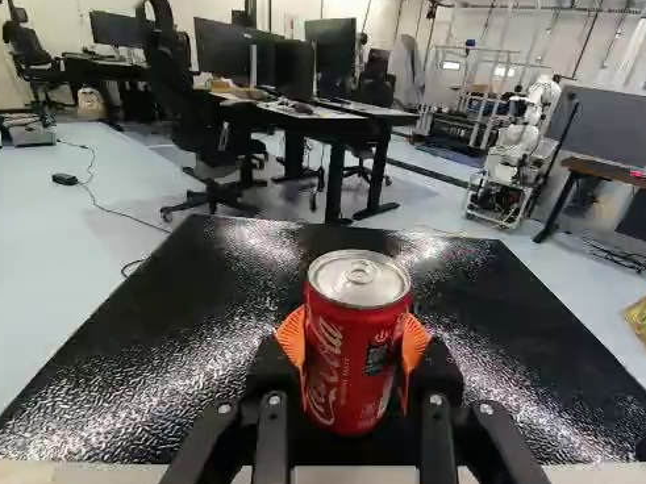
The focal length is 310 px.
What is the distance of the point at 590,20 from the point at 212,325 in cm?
827.1

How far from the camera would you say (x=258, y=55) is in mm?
2611

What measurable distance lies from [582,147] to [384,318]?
3.48 m

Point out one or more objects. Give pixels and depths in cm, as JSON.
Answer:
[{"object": "red can", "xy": [357, 351], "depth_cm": 15.0}]

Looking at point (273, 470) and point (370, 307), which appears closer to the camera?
point (273, 470)

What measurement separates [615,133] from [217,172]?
316.6cm

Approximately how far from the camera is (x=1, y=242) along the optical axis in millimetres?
1832

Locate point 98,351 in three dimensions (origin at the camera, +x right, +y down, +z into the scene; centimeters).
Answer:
(-17.2, 8.6, 25.0)

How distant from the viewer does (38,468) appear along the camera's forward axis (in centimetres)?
17.5

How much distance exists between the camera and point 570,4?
18.478 feet

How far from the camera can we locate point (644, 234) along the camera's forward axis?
2384 millimetres

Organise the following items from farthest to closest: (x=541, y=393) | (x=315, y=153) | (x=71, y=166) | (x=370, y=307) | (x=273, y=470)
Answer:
(x=315, y=153) → (x=71, y=166) → (x=541, y=393) → (x=370, y=307) → (x=273, y=470)

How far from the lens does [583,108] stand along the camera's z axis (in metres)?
2.57

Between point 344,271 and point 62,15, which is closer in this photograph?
point 344,271

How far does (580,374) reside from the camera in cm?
24.1

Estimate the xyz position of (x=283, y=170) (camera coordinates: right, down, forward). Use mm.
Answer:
(-420, -771, 3619)

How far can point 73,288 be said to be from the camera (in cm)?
152.8

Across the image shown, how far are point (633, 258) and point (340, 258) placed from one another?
3.41m
